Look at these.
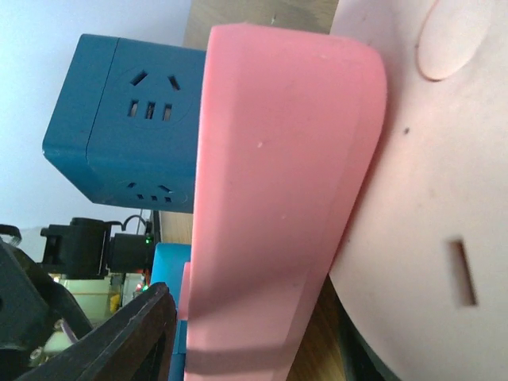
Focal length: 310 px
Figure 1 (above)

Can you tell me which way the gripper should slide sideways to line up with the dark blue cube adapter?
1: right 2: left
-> 2
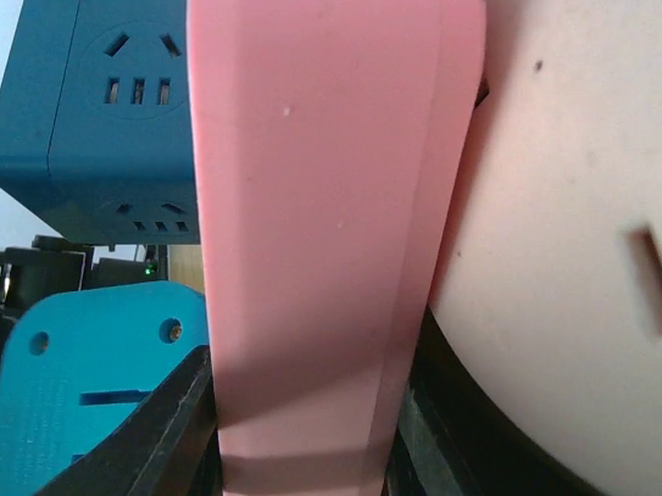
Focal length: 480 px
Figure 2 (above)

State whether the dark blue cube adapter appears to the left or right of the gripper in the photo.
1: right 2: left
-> 2
